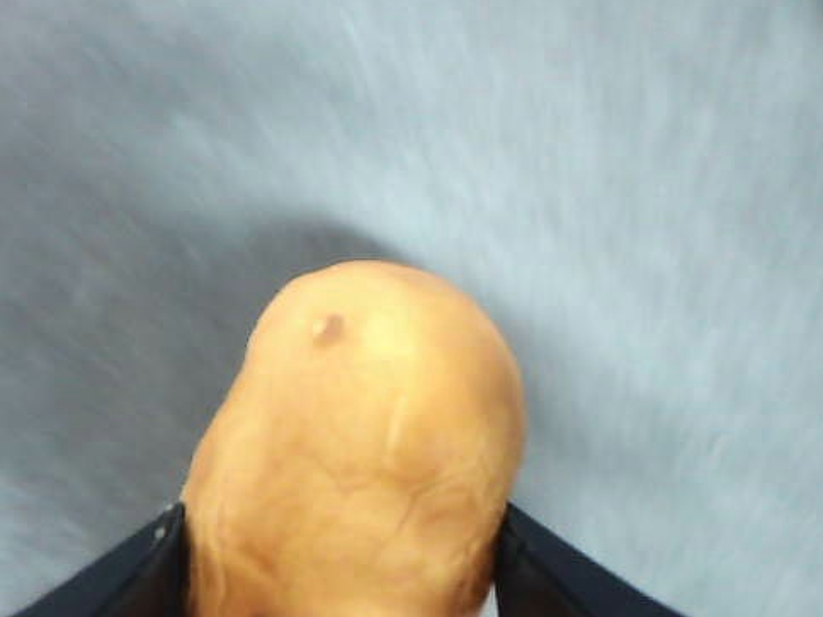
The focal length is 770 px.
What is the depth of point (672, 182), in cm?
17.0
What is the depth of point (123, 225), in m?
0.19
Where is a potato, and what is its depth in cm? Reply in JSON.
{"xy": [354, 509], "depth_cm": 11.0}
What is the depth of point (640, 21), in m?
0.17
